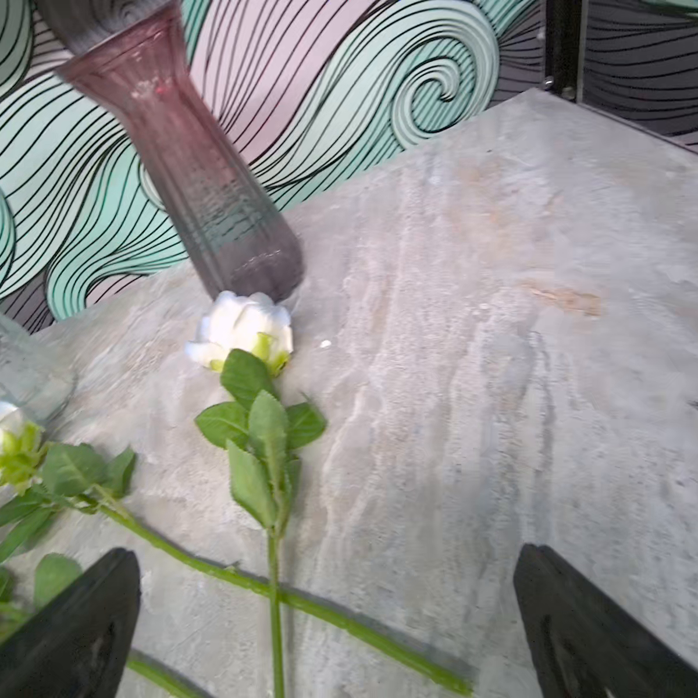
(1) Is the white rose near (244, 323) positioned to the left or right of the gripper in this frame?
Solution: left
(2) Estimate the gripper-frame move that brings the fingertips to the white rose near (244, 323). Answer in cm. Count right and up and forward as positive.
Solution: (-5.9, -2.8, 20.2)
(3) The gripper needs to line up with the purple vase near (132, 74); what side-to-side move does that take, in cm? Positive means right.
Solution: -12.5
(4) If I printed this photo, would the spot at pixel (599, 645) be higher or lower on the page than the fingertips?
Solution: lower
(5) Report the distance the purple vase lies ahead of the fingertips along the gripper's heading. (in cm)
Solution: 23.6
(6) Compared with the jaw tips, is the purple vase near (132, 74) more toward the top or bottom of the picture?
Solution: top
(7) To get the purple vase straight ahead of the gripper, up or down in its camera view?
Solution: up
